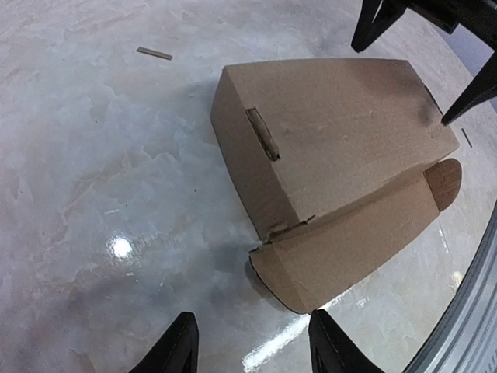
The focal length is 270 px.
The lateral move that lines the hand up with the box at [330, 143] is 4cm to the right.
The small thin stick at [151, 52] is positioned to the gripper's left.
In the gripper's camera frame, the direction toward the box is up.
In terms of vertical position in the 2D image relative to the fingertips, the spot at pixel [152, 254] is further up.
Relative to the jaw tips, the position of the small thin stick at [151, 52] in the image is higher.
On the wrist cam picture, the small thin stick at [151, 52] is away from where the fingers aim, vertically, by 10cm up.
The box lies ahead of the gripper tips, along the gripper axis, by 7cm.
